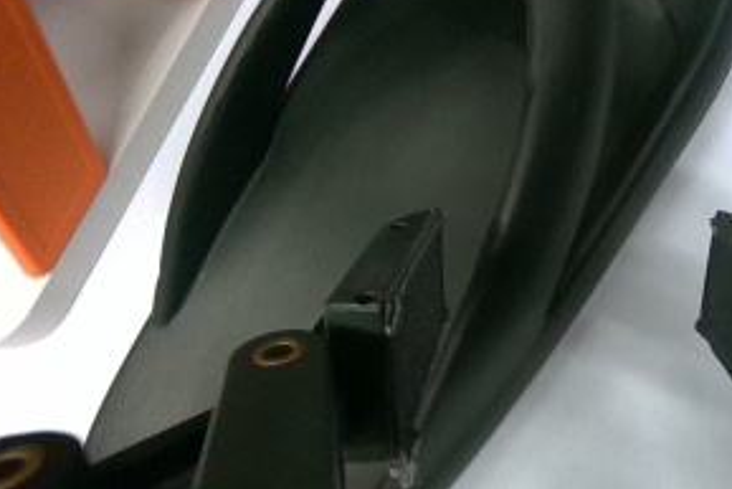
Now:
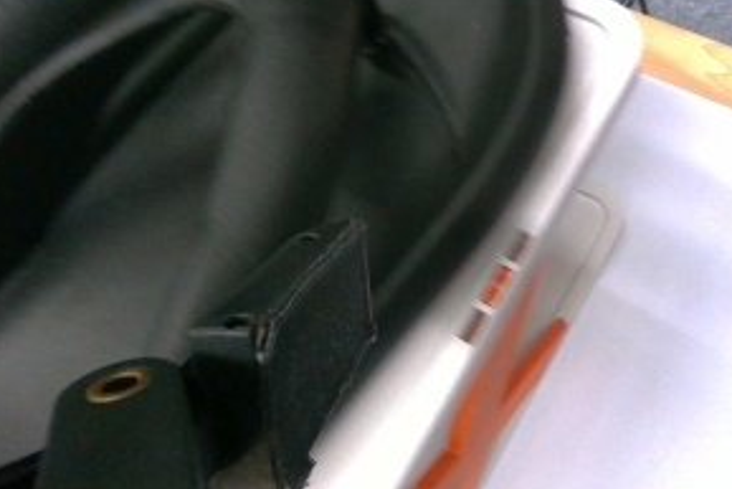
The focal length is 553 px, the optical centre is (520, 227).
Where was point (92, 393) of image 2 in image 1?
on the gripper
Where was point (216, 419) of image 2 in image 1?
on the gripper
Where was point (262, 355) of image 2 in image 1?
on the gripper
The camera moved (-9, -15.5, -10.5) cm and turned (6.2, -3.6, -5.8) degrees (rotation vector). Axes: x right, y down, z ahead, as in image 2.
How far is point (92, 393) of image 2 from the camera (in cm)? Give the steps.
Same point in image 1: it moves with the camera, so can't triangulate
Depth by eye ≈ 6.0 cm
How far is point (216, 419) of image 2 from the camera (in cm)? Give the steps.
Same point in image 1: it moves with the camera, so can't triangulate
Depth by eye ≈ 6.5 cm
